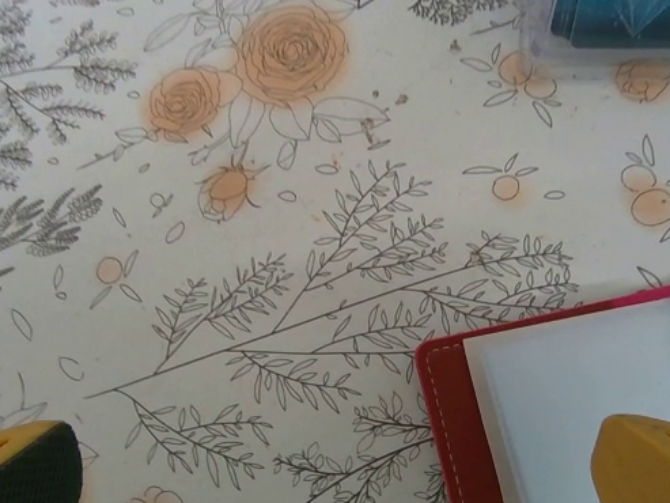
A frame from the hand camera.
Between the spot at 666,399 and the spot at 348,49, the greater distance from the camera belongs to the spot at 348,49.
The depth of the spot at 128,488 is 16.2 cm.
The camera is separated from the spot at 313,197 by 17.6 cm.
